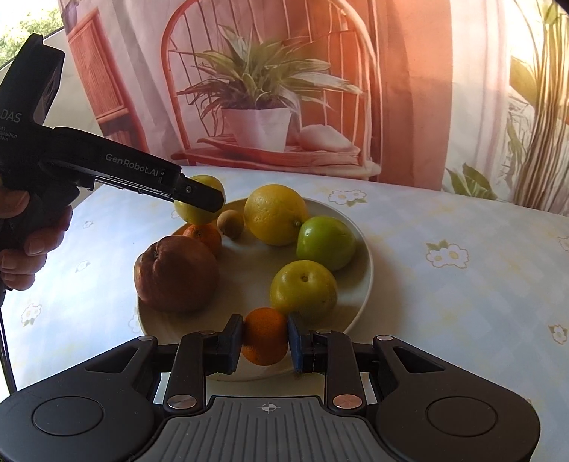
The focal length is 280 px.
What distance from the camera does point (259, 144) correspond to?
50.4 centimetres

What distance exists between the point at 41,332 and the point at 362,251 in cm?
35.4

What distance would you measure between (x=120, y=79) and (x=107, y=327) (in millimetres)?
568

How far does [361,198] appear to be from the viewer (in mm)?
318

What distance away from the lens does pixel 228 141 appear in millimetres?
536

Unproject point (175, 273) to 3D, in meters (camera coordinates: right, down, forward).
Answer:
(-0.078, 0.030, 0.190)

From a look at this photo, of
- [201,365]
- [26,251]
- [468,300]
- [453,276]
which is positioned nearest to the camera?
[201,365]

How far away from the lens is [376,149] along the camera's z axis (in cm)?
42.6

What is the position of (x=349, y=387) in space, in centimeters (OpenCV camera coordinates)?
(1.7, 3.8, 6.0)

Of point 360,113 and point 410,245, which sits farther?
point 360,113

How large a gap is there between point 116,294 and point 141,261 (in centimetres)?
9.5

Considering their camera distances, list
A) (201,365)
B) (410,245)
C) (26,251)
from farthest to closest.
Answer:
(410,245)
(26,251)
(201,365)

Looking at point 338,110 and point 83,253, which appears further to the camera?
point 338,110

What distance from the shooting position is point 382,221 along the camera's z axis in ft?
0.925

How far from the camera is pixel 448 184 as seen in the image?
1.355 feet

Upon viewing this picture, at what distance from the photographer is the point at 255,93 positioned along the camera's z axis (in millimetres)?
437

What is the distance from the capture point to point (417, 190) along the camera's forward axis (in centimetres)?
32.5

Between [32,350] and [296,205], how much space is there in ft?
1.085

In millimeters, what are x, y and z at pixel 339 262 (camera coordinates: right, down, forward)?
(42, 24, 213)

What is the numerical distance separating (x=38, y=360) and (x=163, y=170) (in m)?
0.258

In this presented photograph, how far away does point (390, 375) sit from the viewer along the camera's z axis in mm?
65

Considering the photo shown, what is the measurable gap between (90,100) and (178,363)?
0.819m

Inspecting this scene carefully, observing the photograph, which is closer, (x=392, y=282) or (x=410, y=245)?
(x=392, y=282)
